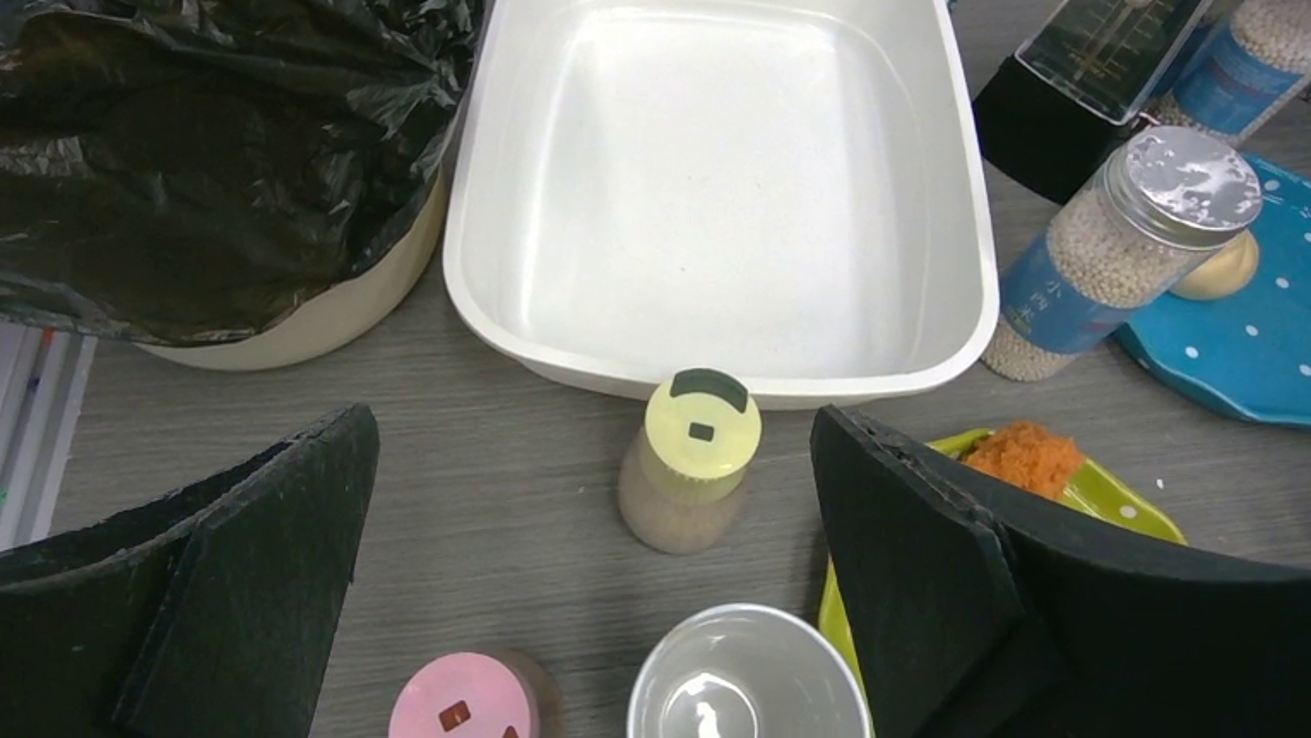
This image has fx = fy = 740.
> Planning a pinch grasp on the yellow lid near (702, 413): how wide is it in mm? Format: JSON
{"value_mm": 44}
> What distance separates the yellow lid near (702, 413) from the camera in mm? Format: JSON
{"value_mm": 295}
> Depth to the white tub near (717, 214), please. Report lengths in mm. Format: JSON
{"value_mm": 471}
> Distance of the blue plate near (1246, 351) from the lens in mm? Format: JSON
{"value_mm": 428}
